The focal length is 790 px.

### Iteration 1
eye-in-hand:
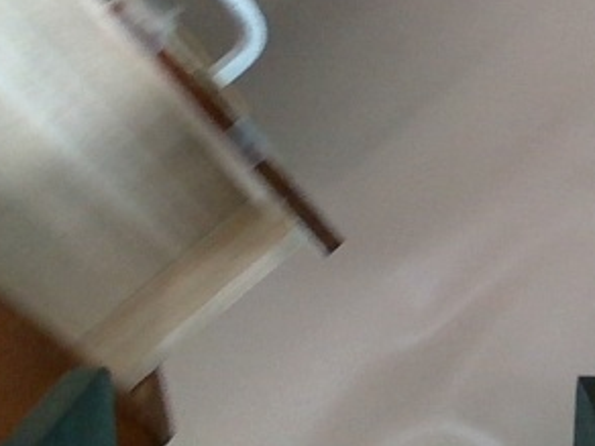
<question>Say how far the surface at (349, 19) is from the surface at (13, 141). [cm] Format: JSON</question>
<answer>{"result_cm": 23.8}</answer>
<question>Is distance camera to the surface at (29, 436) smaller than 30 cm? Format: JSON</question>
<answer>{"result": true}</answer>
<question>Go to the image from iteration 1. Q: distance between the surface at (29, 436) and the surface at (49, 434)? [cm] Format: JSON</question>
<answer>{"result_cm": 0.3}</answer>

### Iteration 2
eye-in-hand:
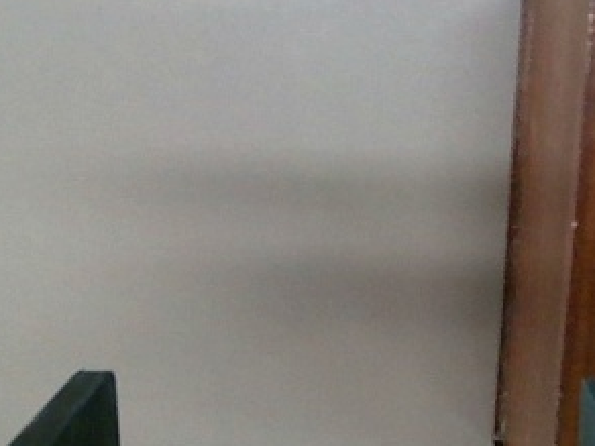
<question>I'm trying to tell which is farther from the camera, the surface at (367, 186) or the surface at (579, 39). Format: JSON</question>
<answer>{"result": "surface at (367, 186)"}</answer>
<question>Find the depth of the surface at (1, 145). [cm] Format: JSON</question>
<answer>{"result_cm": 58.2}</answer>
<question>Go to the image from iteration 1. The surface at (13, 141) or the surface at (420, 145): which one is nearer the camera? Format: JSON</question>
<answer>{"result": "surface at (13, 141)"}</answer>
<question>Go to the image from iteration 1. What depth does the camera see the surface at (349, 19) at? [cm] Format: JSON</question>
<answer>{"result_cm": 50.6}</answer>
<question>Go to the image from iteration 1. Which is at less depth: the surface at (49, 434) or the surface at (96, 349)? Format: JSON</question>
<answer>{"result": "surface at (49, 434)"}</answer>
